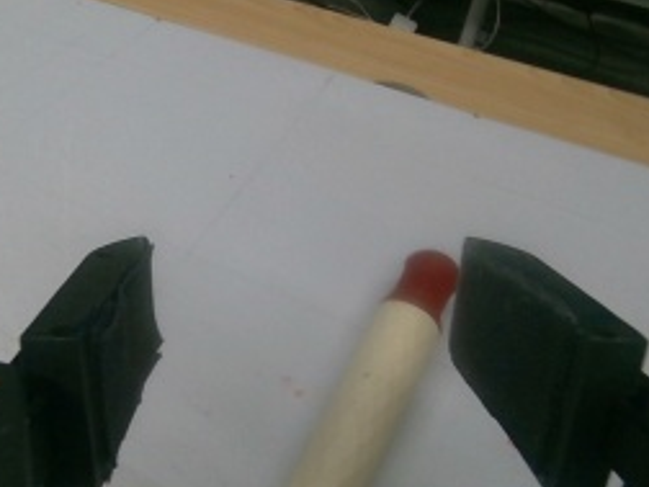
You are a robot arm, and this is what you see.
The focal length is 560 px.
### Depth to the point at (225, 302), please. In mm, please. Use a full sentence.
In this image, the depth of the point at (225, 302) is roughly 213 millimeters.

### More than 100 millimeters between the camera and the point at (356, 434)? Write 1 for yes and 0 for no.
1

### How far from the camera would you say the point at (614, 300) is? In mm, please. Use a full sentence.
The image puts the point at (614, 300) at a depth of 232 millimeters.

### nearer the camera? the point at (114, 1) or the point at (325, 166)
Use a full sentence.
Comparing the point at (114, 1) with the point at (325, 166), the nearer to the camera is the point at (325, 166).

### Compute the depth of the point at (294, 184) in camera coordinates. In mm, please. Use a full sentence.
Seen from the camera, the point at (294, 184) lies at a depth of 259 millimeters.

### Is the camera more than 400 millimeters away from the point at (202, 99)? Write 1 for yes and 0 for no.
0

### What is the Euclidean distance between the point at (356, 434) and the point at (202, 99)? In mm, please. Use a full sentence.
The actual distance between the point at (356, 434) and the point at (202, 99) is close to 200 millimeters.

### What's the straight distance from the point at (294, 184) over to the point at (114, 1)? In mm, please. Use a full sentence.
From the point at (294, 184) to the point at (114, 1) it is 235 millimeters.

